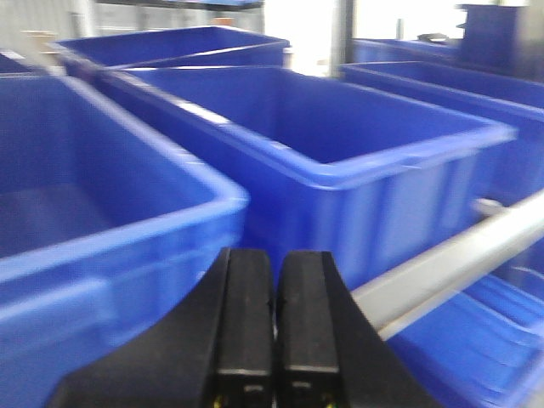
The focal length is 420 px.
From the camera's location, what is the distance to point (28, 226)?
1.819 ft

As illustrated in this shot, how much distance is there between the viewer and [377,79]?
0.928 meters

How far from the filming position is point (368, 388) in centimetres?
6.7

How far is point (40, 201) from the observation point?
628 millimetres

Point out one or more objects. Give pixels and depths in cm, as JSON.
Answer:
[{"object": "large blue bin", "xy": [340, 152], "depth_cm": 76.5}]

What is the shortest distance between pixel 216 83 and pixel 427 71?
66.4 cm

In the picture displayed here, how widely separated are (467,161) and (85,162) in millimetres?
501

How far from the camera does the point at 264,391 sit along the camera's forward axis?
0.246ft

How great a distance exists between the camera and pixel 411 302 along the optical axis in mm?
540

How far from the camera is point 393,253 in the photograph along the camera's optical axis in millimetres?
504

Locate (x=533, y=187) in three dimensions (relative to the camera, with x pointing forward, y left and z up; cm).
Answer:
(73.1, -47.4, -0.3)

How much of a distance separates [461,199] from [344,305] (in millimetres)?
532

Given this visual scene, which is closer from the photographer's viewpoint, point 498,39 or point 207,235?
point 207,235

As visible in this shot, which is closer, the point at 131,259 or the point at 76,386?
the point at 76,386

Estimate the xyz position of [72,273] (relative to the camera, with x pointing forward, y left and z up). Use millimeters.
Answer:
(238, 104, -49)

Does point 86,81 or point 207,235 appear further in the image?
point 86,81

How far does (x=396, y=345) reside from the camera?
0.915 metres

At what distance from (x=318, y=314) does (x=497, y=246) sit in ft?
2.226
